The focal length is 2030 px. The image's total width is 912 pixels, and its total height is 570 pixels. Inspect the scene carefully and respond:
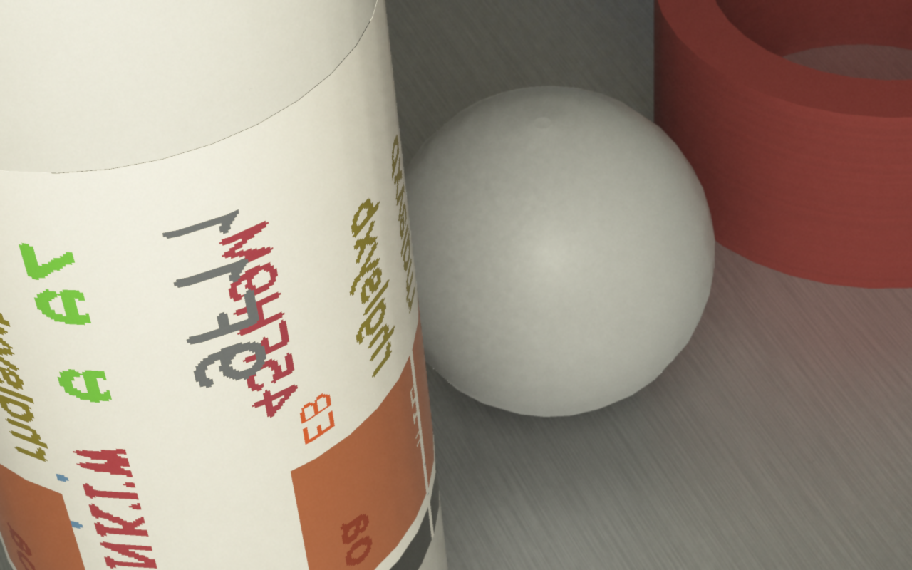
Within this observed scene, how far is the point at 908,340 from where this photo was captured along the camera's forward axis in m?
0.431

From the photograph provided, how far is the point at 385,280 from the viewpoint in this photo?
0.982 feet

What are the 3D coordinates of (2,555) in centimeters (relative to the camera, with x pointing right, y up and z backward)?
(-9.1, -5.4, -40.5)

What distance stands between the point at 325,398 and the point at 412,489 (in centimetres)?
4.0

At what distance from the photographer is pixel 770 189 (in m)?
0.435

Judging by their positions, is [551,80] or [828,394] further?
[551,80]

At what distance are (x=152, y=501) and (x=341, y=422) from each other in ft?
0.099

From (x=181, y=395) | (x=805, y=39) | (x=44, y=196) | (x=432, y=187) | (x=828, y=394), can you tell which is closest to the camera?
(x=44, y=196)

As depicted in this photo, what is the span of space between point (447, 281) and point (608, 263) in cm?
3.1

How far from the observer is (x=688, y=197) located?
392 mm

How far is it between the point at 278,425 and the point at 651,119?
0.218 meters

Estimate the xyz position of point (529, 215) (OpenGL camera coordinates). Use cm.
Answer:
(1.4, 1.3, -37.7)

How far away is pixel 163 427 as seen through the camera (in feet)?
0.943

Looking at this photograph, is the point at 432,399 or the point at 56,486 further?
the point at 432,399

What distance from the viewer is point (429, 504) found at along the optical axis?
0.344 metres

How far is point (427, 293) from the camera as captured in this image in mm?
389

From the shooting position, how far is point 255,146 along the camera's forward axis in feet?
0.856

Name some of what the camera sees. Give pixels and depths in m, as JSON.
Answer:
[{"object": "ball", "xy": [556, 250], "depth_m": 0.377}]
